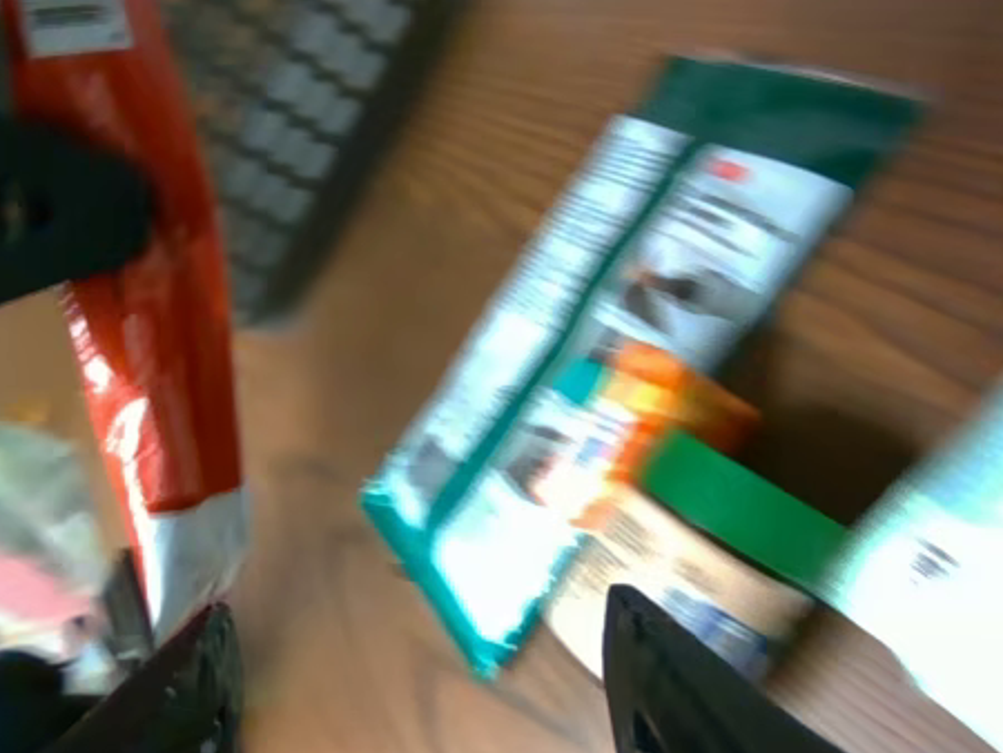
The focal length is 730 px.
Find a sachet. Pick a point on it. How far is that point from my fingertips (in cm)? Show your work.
Where the fingertips would meet: at (402, 656), depth ~ 9.5 cm
Sachet: at (154, 348), depth ~ 12.4 cm
Forward = object depth - fingertip depth = 12.4 - 9.5 = 2.9 cm
Right of the fingertips ~ -4.3 cm
Down from the fingertips ~ -4.2 cm
Distance = sqrt(forward**2 + right**2 + down**2) = sqrt(2.9**2 + (-4.3)**2 + (-4.2)**2) = 6.7 cm
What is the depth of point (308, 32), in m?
0.476
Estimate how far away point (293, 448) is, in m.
0.530
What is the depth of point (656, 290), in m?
0.318
